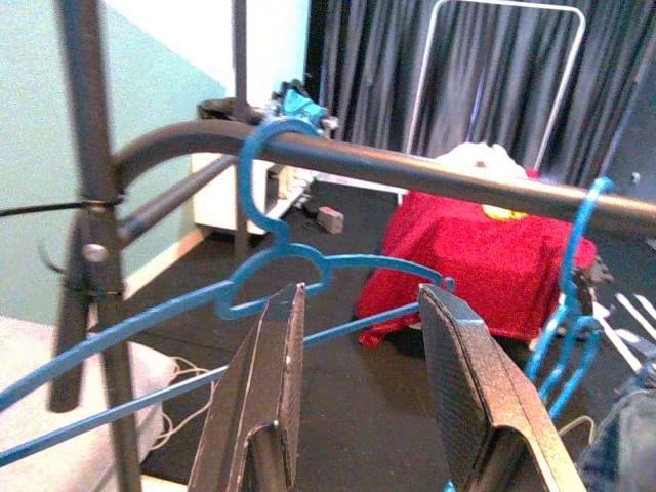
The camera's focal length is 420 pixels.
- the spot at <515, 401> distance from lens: 7.0 centimetres.
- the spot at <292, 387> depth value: 7.6 centimetres.
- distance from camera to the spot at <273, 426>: 6.6 centimetres.
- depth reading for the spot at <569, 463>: 6.3 centimetres.
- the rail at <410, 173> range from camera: 20.5 centimetres.
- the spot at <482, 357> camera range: 7.8 centimetres.
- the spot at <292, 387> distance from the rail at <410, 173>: 15.1 centimetres.
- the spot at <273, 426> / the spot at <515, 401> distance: 4.1 centimetres.
